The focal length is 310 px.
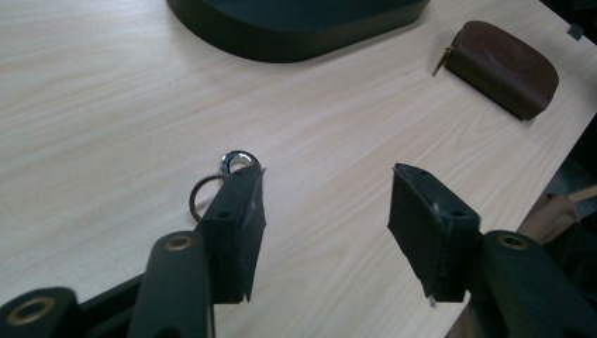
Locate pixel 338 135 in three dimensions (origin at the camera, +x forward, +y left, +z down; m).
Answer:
(0.215, -0.028, -0.023)

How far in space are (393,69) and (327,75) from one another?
7.1cm

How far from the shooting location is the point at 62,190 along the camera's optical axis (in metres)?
0.146

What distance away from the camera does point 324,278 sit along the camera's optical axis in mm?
163

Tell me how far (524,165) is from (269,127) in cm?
22.4

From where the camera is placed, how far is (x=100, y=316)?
0.063 meters

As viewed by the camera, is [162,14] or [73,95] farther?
[162,14]

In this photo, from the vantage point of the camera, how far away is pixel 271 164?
0.187m

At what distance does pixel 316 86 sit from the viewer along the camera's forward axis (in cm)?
23.2

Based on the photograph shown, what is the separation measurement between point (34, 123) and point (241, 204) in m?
0.148

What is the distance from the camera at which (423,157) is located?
9.05 inches

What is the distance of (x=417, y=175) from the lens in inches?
3.59

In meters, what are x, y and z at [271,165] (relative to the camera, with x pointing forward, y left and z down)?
(0.187, 0.017, -0.002)

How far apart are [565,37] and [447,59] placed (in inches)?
11.56

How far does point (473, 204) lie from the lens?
221mm

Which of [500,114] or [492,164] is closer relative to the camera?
[492,164]

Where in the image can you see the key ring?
(231, 158)

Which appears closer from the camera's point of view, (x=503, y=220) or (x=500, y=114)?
(x=503, y=220)
